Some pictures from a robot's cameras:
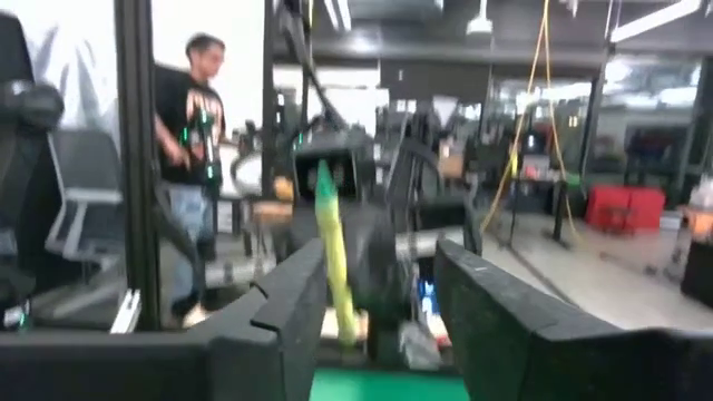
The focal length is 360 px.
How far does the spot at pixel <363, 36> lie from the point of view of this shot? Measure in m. 3.88
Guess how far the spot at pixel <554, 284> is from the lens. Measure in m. 2.92
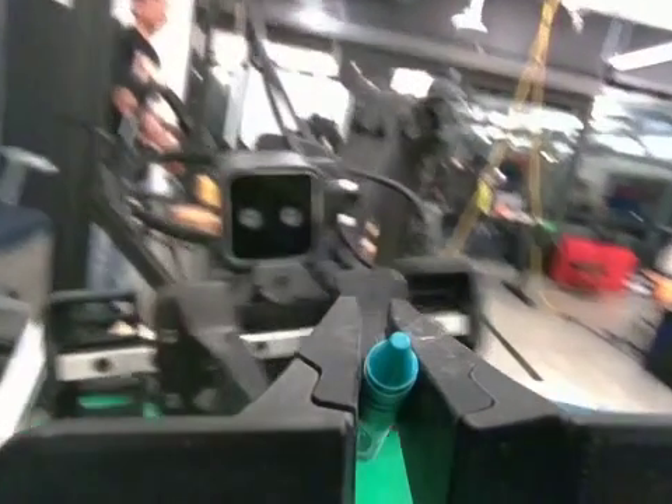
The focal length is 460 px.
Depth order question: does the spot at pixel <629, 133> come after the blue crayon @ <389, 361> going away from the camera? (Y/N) Y
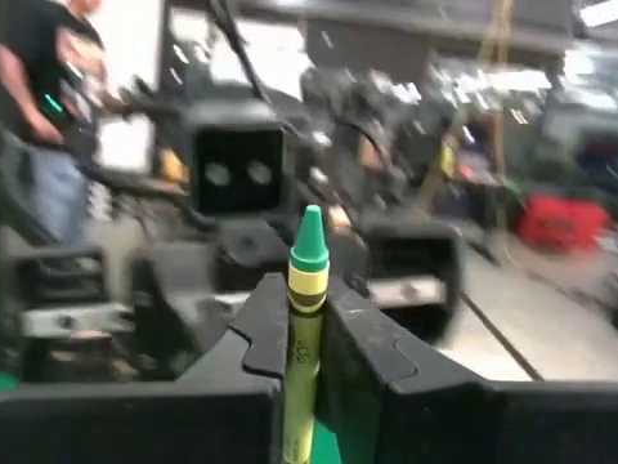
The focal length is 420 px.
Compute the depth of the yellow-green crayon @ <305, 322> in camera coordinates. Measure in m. 0.09
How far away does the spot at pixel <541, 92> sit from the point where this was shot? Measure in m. 4.02
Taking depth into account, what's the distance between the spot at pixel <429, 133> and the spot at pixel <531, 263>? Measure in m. 1.55
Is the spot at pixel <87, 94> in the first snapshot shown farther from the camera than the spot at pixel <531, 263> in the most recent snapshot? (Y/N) N
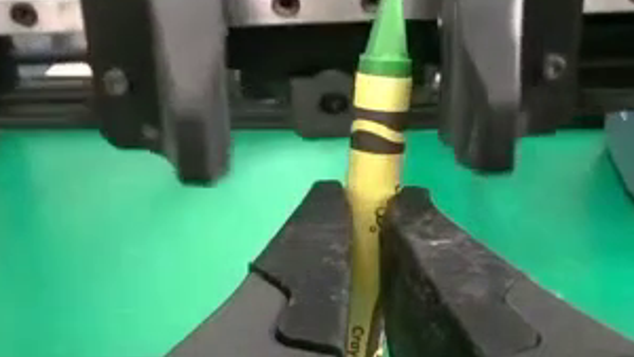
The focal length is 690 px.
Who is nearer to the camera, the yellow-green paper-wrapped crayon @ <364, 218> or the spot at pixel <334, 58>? yellow-green paper-wrapped crayon @ <364, 218>
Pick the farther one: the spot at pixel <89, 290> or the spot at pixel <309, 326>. spot at pixel <89, 290>
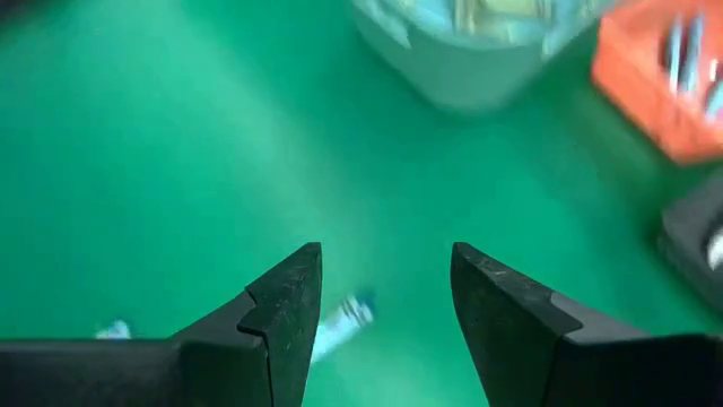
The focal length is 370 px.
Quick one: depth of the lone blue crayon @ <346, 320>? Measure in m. 0.27
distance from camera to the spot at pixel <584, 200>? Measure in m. 0.26
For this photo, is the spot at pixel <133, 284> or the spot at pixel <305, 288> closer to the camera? spot at pixel <305, 288>
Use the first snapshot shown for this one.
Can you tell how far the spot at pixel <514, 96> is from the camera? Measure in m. 3.93
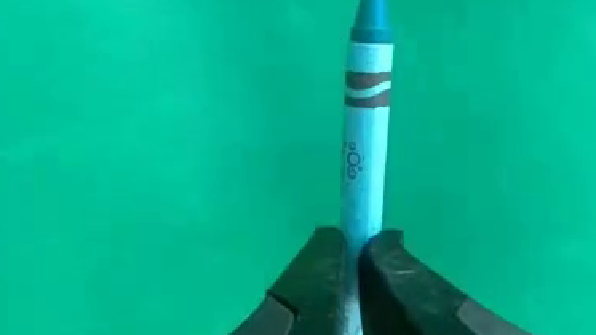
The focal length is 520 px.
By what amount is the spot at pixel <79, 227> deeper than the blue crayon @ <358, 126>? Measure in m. 0.07
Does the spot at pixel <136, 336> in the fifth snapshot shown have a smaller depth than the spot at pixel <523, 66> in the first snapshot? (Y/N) Y
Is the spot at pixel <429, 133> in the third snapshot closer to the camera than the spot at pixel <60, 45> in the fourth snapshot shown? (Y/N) N
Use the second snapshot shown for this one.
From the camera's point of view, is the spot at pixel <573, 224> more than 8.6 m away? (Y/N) N
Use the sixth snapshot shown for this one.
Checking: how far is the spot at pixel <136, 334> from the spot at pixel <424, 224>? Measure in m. 0.10
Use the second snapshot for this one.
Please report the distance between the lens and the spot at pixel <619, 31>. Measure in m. 4.03
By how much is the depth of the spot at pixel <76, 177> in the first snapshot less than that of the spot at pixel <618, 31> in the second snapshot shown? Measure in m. 1.88
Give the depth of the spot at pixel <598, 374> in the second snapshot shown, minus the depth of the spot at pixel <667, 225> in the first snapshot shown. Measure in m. -1.16
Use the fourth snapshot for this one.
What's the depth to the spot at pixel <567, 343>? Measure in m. 0.06
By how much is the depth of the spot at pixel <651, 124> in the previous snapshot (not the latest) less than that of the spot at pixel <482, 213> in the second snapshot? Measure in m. 4.01
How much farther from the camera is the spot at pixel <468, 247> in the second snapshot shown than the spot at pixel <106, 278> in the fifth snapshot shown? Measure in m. 4.55
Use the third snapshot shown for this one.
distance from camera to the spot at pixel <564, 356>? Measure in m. 2.62
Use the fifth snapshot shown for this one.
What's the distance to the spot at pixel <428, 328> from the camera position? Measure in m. 0.26
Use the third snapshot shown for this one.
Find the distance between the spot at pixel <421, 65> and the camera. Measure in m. 3.85
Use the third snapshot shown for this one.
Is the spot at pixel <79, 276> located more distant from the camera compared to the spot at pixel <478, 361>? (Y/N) N
